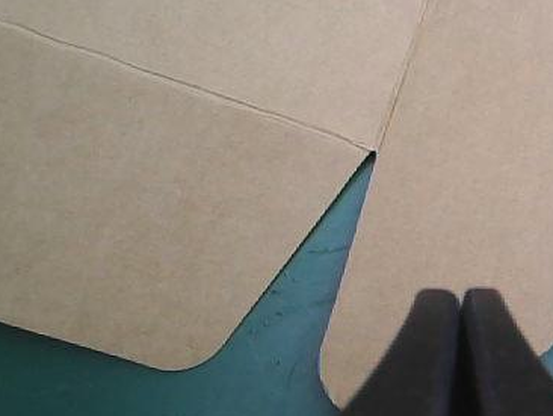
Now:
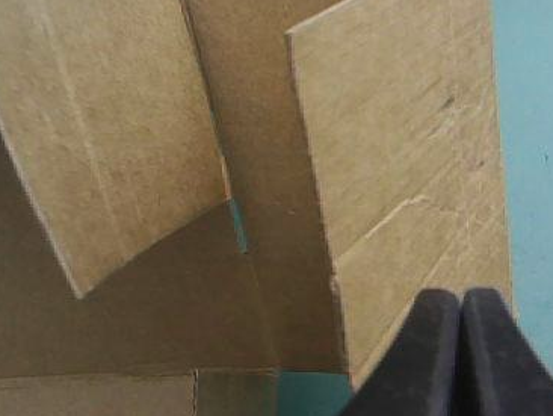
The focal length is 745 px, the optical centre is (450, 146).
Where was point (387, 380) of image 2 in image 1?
on the gripper
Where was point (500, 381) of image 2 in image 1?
on the gripper
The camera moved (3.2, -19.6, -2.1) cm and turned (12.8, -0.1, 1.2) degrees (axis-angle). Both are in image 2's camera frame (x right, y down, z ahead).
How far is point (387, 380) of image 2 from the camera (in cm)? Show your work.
In image 1: it moves with the camera, so can't triangulate
Estimated depth ≈ 8.9 cm
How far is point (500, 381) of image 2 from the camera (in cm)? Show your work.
In image 1: it moves with the camera, so can't triangulate
Estimated depth ≈ 8.9 cm
